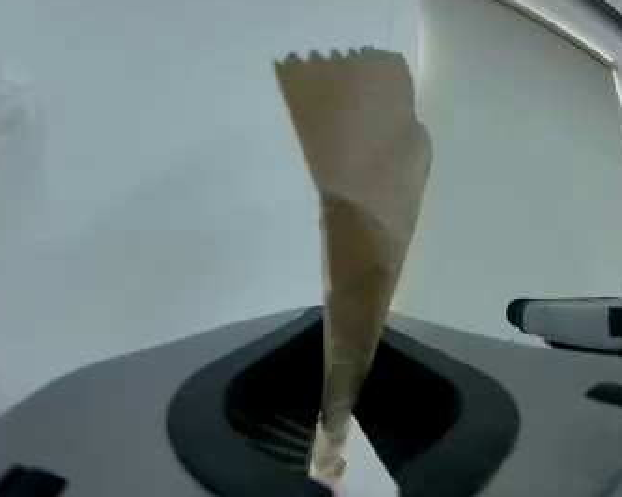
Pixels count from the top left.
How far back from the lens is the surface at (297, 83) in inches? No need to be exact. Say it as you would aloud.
two inches

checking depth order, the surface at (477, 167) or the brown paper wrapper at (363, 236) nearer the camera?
the brown paper wrapper at (363, 236)

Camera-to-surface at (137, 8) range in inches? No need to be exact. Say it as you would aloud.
twenty-three inches

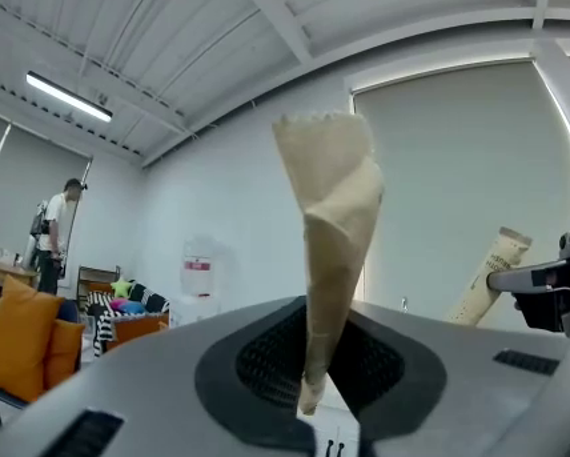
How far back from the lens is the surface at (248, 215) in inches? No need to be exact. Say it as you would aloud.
sixty-five inches

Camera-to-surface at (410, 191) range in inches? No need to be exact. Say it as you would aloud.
forty-four inches

